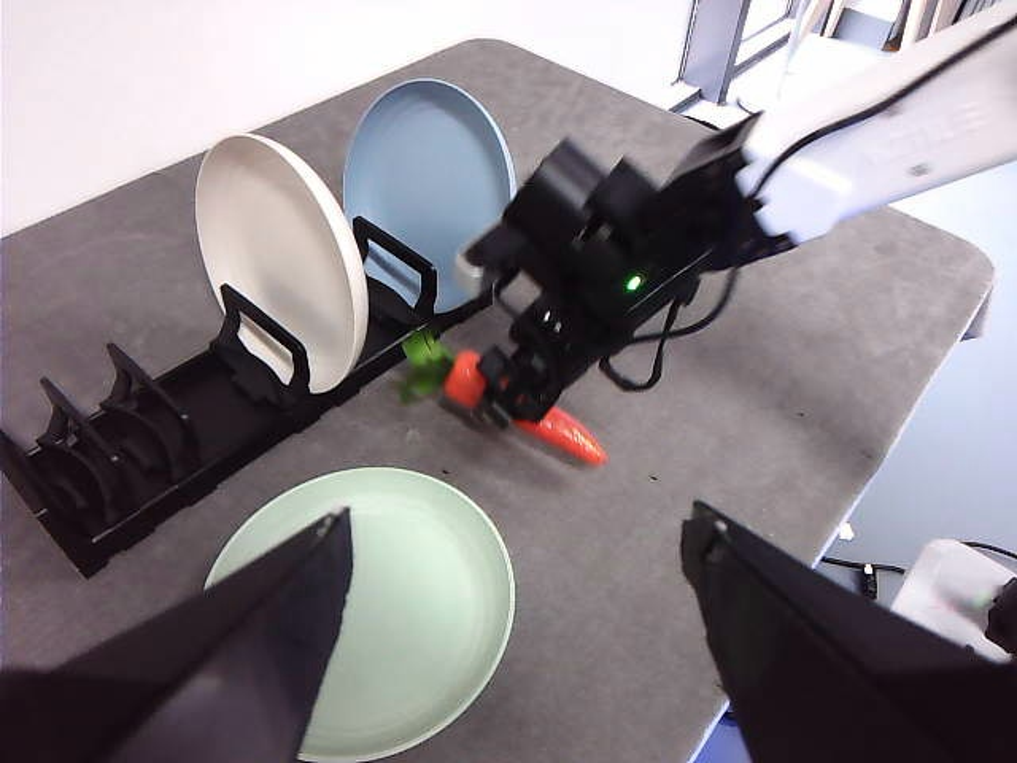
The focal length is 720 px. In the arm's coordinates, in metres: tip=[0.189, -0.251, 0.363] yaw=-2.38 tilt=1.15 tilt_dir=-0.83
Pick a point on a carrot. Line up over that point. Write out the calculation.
Carrot: at (566, 434)
Spot straight below the gripper: below the picture
Gap right in the picture ~ 0.050 m
Gap up in the picture ~ 0.297 m
Picture right, in the arm's axes = (cos(yaw), sin(yaw)) = (cos(-2.38), sin(-2.38)) = (-0.724, -0.690)
Picture up, in the arm's axes = (-sin(yaw), cos(yaw)) = (0.690, -0.724)
Move = gap right * picture right + gap up * picture up = 0.050 * (-0.724, -0.690) + 0.297 * (0.690, -0.724) = (0.169, -0.250) m
New position = tip + move = (0.189, -0.251) + (0.169, -0.250) = (0.358, -0.501) m
Length of the move = sqrt(0.169**2 + (-0.250)**2) = 0.302 m
Lined up to begin with (within 0.02 m)? 0.302 >= 0.02, so no
